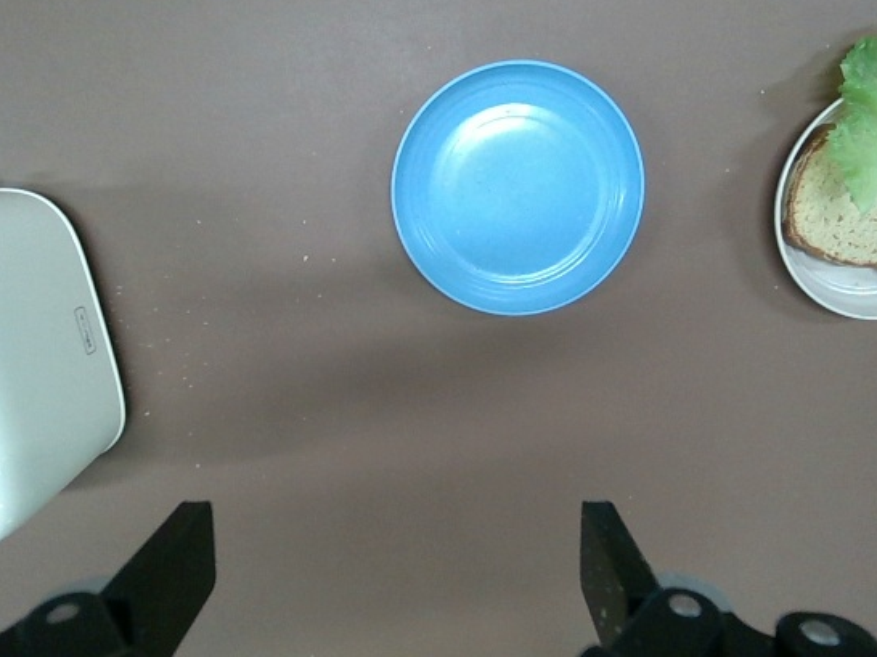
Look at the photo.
Operator: Looking at this frame, should the TCP go left to align with the blue plate seen at 518,182?
[A] Yes
[B] No
Robot: [B]
Operator: From this vantage point, how far off is the white toaster seen at 21,400?
[A] 39.7 cm
[B] 20.6 cm
Robot: [A]
Operator: What's the approach distance from the fingertips to the blue plate seen at 518,182?
[A] 34.8 cm
[B] 18.7 cm
Robot: [A]
